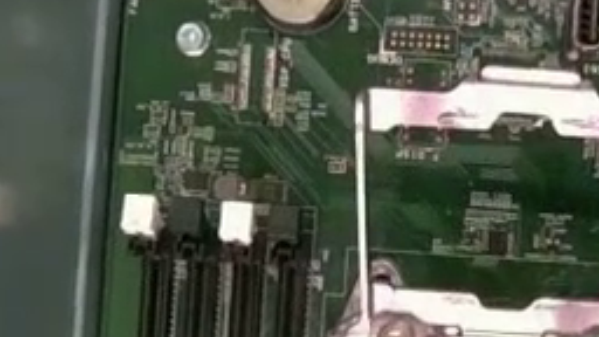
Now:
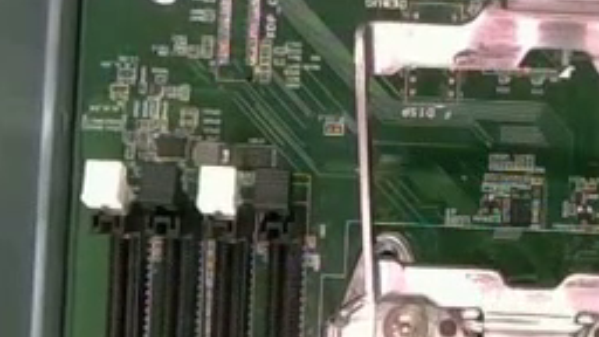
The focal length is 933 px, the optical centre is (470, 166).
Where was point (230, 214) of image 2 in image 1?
[246, 241]
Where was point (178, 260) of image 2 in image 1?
[201, 280]
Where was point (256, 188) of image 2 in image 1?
[269, 219]
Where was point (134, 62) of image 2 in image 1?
[165, 105]
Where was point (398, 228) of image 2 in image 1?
[391, 254]
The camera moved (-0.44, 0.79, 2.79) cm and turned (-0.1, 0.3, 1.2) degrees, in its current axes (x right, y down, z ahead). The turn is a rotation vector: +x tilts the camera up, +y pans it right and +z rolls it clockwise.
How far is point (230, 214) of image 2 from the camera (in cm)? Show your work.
Same point in image 1: (246, 241)
Lens distortion: small
Without the rotation = (246, 241) rotated by (0.1, -0.3, -1.2) degrees = (242, 244)
Shift in y = 244 − 214 = 30 px
Pixels from centre = 244 − 166 = 78 px
Depth = (focal length × move down − pixels from centre × move ahead) / shift = (933 × 0.79 − 78 × 2.79) / 30 = (737.07 − 217.62) / 30 = 519.45 / 30 = 17.3 cm
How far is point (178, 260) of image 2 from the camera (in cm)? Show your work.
Same point in image 1: (201, 280)
Lens distortion: small
Without the rotation = (201, 280) rotated by (0.1, -0.3, -1.2) degrees = (198, 284)
Shift in y = 284 − 260 = 24 px
Pixels from centre = 284 − 166 = 118 px
Depth = (focal length × move down − pixels from centre × move ahead) / shift = (933 × 0.79 − 118 × 2.79) / 24 = (737.07 − 329.22) / 24 = 407.85 / 24 = 17.0 cm
